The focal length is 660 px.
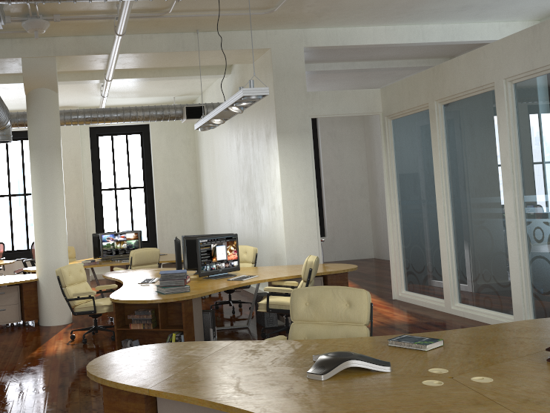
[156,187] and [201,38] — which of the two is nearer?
[201,38]

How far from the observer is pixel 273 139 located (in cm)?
1080

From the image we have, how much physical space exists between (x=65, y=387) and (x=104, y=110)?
733 cm

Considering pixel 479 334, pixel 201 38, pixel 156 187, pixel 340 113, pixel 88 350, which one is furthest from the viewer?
pixel 156 187

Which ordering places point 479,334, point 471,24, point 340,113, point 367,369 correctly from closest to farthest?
point 367,369 → point 479,334 → point 340,113 → point 471,24

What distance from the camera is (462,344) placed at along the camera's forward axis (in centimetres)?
438

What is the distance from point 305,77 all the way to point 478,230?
3567mm

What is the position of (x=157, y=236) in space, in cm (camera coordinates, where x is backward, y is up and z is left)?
(-1687, -78, 303)

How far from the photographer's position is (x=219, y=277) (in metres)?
8.62

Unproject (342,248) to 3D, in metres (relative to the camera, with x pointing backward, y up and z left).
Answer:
(-18.35, -1.11, -1.76)

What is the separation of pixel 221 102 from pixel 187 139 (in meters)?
4.03

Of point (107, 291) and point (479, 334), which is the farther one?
point (107, 291)

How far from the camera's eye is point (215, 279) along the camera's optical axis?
860cm

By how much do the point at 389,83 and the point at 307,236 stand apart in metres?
7.60

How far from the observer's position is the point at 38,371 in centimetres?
696

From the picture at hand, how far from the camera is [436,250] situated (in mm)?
10075

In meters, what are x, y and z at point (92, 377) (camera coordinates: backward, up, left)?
(-3.82, -1.02, 1.08)

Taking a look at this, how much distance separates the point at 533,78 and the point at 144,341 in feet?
17.2

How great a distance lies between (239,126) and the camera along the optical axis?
1274 cm

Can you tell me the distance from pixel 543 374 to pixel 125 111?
405 inches

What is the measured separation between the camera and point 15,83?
39.0 ft

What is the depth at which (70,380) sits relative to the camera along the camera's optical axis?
656 centimetres

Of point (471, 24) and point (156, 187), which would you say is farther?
point (156, 187)
